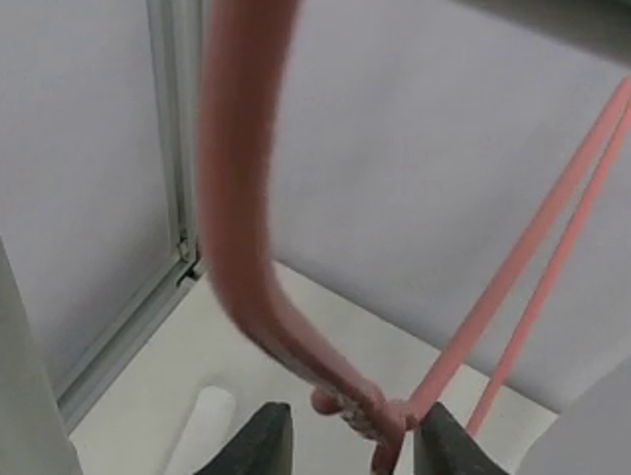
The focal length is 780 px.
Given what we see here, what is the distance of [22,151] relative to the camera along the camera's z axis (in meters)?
0.462

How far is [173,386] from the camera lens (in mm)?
594

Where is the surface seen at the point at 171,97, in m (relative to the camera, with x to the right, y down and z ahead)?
(-0.103, -0.098, 0.575)

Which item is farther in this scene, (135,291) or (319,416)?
(135,291)

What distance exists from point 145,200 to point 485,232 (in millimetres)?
272

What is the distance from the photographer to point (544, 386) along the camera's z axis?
613mm

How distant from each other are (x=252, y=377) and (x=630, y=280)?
0.290 meters

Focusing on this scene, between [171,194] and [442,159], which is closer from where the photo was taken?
[442,159]

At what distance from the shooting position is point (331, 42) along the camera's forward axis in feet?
1.610

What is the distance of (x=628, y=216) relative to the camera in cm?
45.9

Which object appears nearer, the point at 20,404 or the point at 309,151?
the point at 20,404

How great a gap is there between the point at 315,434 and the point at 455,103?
0.265m

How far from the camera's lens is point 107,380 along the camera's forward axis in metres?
0.609

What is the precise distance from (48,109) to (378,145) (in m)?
0.207

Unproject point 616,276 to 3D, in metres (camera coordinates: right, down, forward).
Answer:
(0.197, 0.025, 0.495)

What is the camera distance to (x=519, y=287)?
0.551 metres

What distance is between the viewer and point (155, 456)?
0.559 meters
